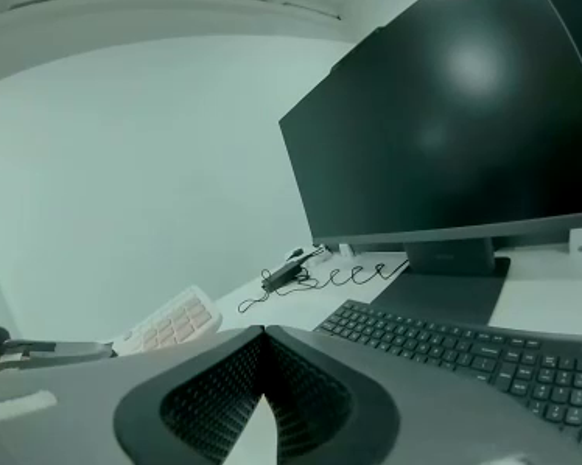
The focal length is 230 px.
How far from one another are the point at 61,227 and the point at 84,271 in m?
0.266

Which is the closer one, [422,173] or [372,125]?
[422,173]

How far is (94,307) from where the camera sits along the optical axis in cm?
96.3

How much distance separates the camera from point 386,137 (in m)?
0.313

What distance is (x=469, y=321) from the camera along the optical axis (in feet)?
0.880

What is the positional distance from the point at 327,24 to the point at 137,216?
2.917 m

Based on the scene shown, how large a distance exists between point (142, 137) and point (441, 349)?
153.8cm

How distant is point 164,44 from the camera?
124.6 centimetres

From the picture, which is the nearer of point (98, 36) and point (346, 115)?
point (346, 115)

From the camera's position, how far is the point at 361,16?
2155 mm

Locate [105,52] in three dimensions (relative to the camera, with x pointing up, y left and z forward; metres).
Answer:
(1.203, 1.234, 1.037)

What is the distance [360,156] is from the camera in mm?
365

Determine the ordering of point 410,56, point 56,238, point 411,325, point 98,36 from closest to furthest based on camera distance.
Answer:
point 410,56 → point 411,325 → point 56,238 → point 98,36

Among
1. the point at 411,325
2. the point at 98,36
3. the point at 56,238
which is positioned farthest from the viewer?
the point at 98,36

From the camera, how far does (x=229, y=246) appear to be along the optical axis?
1.337 metres

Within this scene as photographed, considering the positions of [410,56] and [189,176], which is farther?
[189,176]

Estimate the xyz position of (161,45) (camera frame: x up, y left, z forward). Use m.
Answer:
(1.325, 0.909, 1.233)

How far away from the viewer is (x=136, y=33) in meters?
1.148

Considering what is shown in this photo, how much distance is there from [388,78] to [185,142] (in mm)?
1299

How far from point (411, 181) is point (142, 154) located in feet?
4.465

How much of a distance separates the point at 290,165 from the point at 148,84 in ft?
3.592

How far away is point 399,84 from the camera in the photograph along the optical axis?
0.266m

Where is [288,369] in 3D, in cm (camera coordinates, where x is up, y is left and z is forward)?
(-5.5, 0.0, 8.8)
